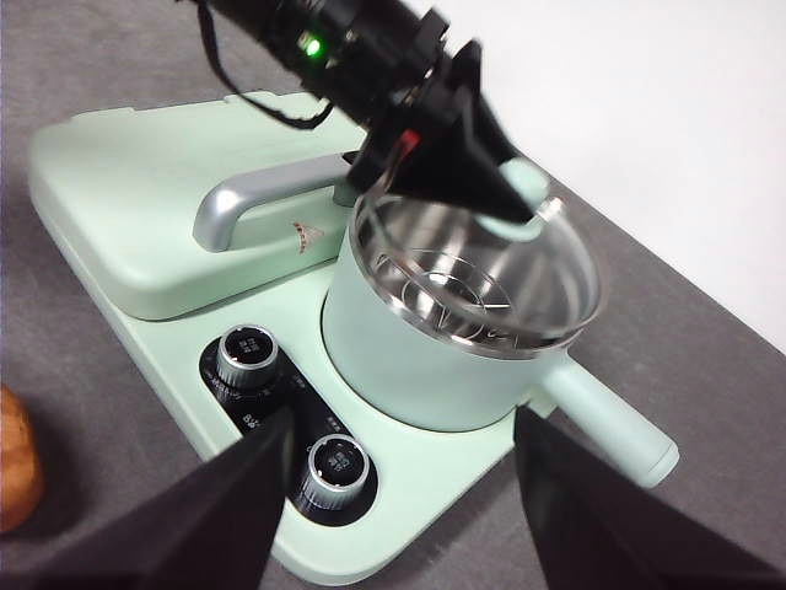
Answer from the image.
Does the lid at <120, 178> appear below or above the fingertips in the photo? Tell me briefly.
In the photo, the lid at <120, 178> is above the fingertips.
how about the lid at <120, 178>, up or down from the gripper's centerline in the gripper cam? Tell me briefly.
Up.
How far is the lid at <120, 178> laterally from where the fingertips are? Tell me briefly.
Something like 0.181 m left.
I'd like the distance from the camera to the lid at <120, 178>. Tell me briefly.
0.356 m from the camera.
